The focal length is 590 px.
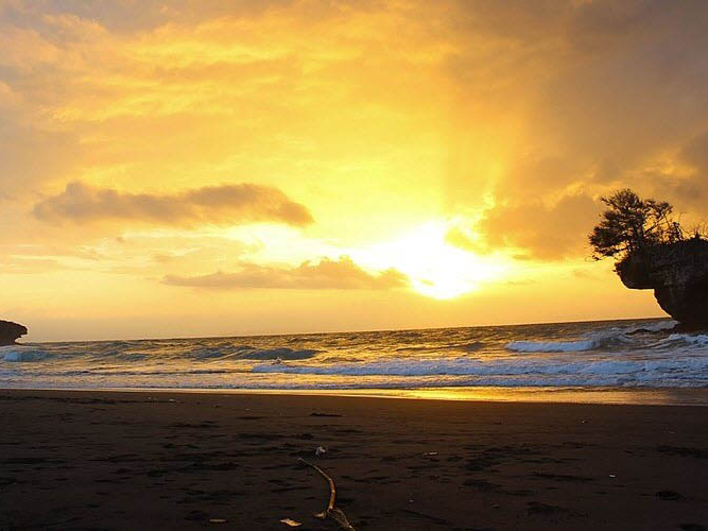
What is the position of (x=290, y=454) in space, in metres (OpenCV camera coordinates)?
(-0.68, 2.03, 6.39)

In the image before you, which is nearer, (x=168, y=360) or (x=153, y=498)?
(x=153, y=498)

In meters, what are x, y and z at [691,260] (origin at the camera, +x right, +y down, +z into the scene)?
(19.67, -0.27, 33.90)

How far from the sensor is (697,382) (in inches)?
585

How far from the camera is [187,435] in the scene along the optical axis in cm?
785

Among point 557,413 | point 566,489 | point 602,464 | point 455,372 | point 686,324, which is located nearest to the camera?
point 566,489

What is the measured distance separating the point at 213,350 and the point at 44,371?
14.7 m

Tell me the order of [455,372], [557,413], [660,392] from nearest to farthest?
[557,413], [660,392], [455,372]

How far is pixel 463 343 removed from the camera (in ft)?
152

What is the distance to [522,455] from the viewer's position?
621 centimetres

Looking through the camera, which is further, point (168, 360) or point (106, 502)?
point (168, 360)

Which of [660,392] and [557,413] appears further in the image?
[660,392]

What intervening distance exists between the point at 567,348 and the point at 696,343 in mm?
7225

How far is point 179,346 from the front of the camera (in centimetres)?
5793

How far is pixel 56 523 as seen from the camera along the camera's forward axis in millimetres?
3744

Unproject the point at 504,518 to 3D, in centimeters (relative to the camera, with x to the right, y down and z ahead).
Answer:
(100, 168, 389)

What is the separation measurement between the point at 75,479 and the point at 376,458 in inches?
110

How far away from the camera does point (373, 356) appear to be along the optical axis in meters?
35.4

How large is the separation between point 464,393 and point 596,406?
457 centimetres

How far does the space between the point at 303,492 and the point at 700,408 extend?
8.36 metres

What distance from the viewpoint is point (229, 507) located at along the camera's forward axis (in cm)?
412

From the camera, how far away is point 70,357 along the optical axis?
42.0 metres

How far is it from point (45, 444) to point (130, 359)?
111ft
